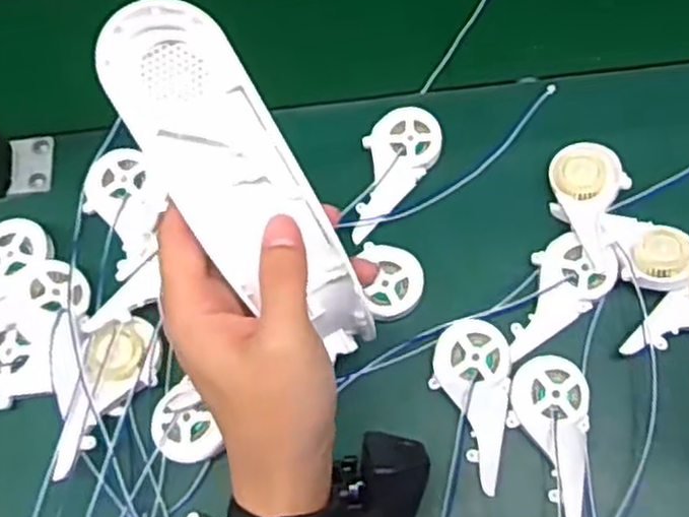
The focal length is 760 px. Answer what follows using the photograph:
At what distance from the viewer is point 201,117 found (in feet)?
1.089

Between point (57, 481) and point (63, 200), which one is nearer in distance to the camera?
point (57, 481)

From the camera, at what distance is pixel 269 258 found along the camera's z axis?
324 millimetres

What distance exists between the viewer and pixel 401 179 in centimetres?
48.3

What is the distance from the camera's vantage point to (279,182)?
343 mm

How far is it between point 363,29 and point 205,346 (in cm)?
27.6

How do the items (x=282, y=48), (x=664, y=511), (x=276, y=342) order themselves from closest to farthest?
(x=276, y=342)
(x=664, y=511)
(x=282, y=48)

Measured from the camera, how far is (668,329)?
0.430 meters

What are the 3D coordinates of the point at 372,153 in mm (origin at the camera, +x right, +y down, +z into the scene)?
(19, -68, 487)

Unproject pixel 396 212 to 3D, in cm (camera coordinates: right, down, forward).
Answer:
(3.4, -2.9, 48.2)

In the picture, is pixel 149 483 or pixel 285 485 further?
pixel 149 483

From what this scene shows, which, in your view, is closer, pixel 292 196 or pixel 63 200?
pixel 292 196

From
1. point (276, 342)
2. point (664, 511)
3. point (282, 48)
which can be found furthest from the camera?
point (282, 48)

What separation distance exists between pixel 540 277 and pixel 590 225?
0.046 m

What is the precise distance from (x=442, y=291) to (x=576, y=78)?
0.603ft

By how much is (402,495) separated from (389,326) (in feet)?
0.372

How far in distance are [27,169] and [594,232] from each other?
0.373 metres

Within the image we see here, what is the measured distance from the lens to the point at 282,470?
319 mm

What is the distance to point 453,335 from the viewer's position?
43.9 centimetres

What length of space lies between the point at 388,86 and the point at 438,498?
273mm

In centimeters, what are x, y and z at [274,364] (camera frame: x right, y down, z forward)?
(-2.8, 4.2, 31.3)

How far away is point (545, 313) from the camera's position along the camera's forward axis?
0.445 meters

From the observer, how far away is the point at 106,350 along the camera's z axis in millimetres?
461
